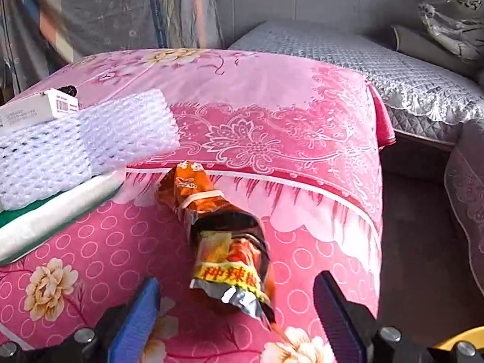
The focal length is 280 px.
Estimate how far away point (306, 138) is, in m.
0.26
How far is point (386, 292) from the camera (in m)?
0.74
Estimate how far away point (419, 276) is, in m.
0.76
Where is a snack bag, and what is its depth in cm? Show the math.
Pixel: (227, 238)
Endpoints: (196, 254), (261, 229)
Apparent size = √((261 - 196)² + (254 - 229)²) = 70 px
Actual size ≈ 3.3 cm
Depth = focal length · actual size / apparent size = 280 · 3.3 / 70 = 13.2 cm
